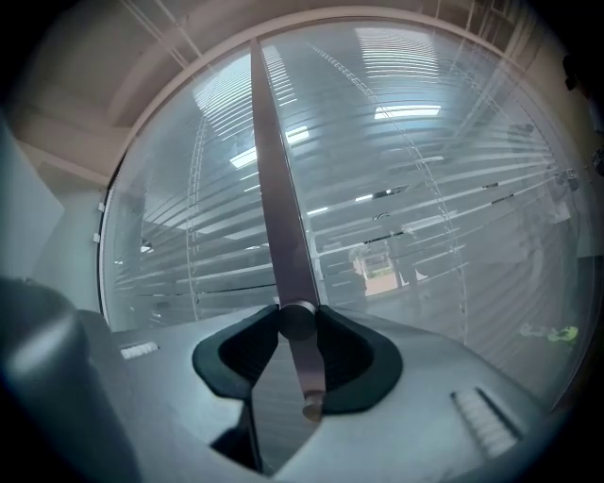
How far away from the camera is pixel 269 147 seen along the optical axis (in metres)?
0.120

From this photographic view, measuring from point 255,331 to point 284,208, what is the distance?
8.8cm

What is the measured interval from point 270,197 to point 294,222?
0.099ft

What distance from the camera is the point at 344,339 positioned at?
6.4 cm

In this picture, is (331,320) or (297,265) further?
(297,265)

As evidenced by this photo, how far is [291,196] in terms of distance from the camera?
112 millimetres

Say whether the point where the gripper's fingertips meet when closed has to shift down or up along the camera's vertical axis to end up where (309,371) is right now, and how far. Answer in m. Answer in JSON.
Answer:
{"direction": "down", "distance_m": 0.061}

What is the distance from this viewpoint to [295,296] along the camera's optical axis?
102 millimetres

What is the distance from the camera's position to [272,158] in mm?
118

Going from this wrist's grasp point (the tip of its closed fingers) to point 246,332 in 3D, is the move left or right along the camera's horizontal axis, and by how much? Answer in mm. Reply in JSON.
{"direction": "left", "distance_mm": 21}

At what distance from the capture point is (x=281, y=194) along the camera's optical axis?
0.371ft

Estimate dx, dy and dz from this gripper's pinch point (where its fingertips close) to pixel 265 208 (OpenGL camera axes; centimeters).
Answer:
(-2.3, 7.8, -0.8)

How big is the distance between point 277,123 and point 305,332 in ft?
0.635

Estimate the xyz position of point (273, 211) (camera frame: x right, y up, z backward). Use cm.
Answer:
(-2.3, 2.2, -11.3)

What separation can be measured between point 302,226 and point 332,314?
0.065 meters

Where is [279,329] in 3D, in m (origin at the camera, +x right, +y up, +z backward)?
(-0.017, -0.069, -0.097)

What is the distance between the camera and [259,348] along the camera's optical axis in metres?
0.072

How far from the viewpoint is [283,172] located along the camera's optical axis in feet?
0.378

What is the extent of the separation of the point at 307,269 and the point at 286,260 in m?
0.017

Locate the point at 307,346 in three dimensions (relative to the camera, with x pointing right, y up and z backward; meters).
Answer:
(0.004, -0.086, -0.098)

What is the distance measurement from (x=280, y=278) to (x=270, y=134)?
136 millimetres

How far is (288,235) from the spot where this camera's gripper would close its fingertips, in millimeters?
56

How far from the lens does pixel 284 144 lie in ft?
0.392

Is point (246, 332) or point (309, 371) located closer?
point (246, 332)
